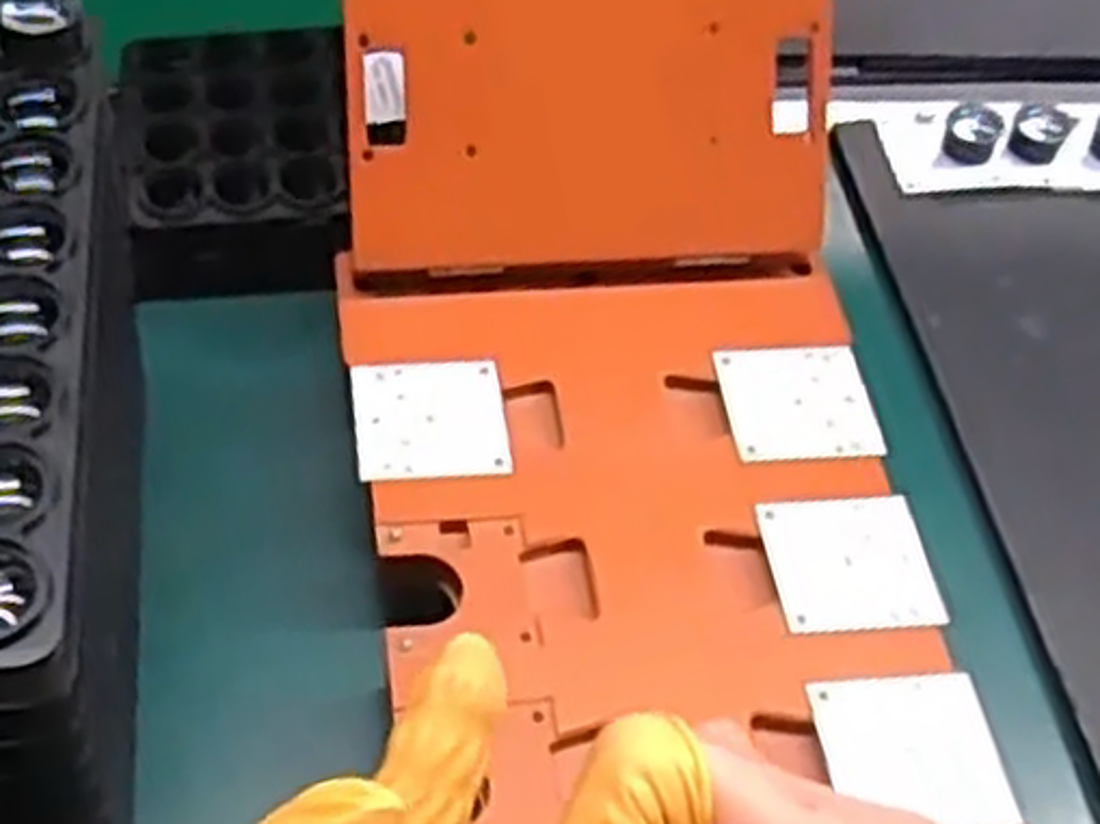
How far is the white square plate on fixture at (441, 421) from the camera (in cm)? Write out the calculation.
Endpoints: (353, 421), (506, 421)
Real size: about 4.8 cm
Apparent size = 506 - 353 = 153 px
Focal length: about 1480 px
Depth = focal length * real size / apparent size = 1480 * 4.8 / 153 = 46.4 cm
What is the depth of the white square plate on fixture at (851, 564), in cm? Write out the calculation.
Endpoints: (757, 508), (948, 622)
Real size: about 6.6 cm
Apparent size = sqrt((948 - 757)^2 + (622 - 508)^2) = 222 px
Depth = focal length * real size / apparent size = 1480 * 6.6 / 222 = 44.0 cm
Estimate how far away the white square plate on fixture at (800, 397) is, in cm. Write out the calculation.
Endpoints: (723, 404), (872, 404)
Real size: about 4.8 cm
Apparent size = 872 - 723 = 149 px
Depth = focal length * real size / apparent size = 1480 * 4.8 / 149 = 47.7 cm
